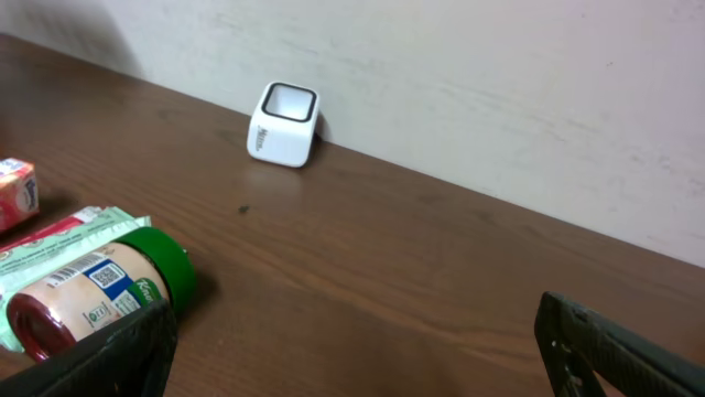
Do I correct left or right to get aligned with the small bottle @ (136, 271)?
left
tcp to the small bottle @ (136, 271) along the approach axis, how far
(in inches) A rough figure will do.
4
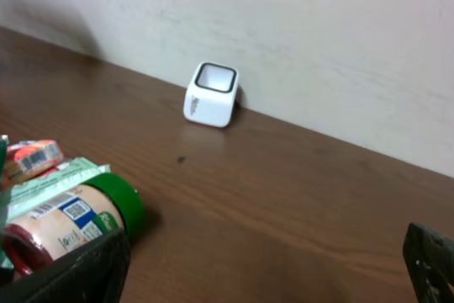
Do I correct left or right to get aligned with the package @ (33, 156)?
left
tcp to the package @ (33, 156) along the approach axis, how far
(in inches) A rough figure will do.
7
